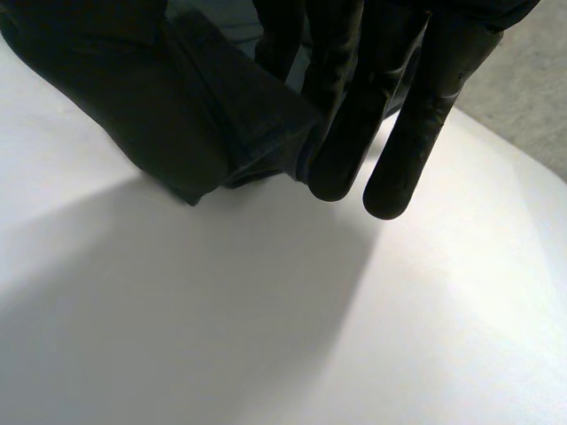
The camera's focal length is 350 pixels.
The depth at pixel <431, 259> is 0.204 metres.
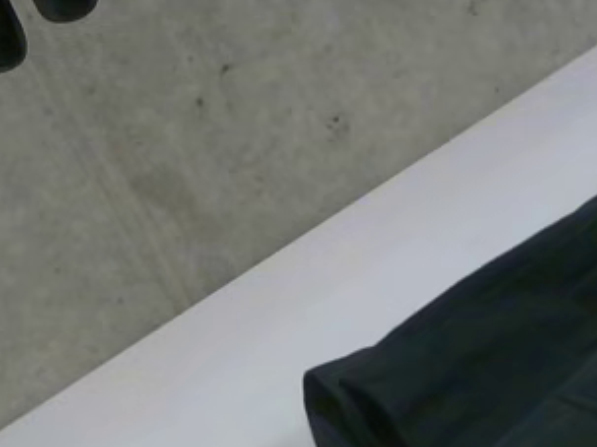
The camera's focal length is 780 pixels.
The depth at pixel <410, 93> is 0.775 metres.
